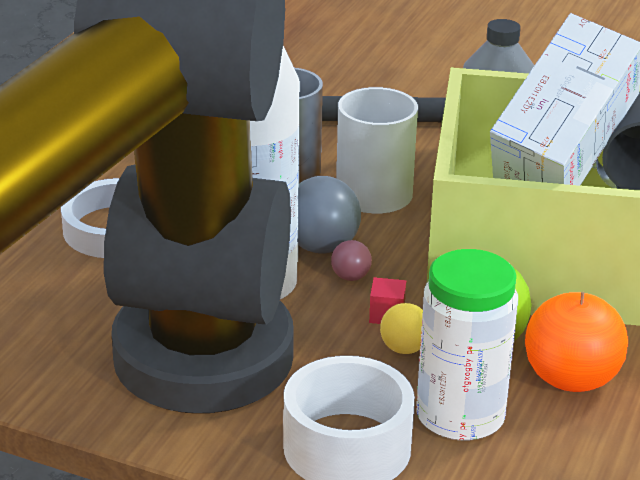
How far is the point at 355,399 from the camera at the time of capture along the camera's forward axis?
1.12 meters

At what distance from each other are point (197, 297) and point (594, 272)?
0.33m

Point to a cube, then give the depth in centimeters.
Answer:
(385, 297), 121.1 centimeters

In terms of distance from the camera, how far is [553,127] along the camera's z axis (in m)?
1.18

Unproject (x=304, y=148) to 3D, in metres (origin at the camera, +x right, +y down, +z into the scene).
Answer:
(-0.014, -0.084, 1.381)

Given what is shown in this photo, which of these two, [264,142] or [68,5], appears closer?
[264,142]

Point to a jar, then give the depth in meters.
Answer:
(466,344), 1.051 meters

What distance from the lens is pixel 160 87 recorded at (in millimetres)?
949

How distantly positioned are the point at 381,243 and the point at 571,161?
8.57 inches

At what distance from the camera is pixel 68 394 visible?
3.749 ft

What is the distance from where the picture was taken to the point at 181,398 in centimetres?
111.5

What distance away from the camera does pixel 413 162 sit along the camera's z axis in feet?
4.49

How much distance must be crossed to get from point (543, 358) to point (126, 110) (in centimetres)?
38.4

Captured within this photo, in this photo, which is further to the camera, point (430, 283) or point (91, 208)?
point (91, 208)

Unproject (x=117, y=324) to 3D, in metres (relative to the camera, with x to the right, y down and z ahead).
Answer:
(-0.155, 0.065, 1.160)

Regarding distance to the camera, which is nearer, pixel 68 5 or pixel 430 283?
pixel 430 283

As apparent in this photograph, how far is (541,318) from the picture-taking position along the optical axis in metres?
1.13

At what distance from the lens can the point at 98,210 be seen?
1.36m

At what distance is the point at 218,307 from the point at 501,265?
0.20 m
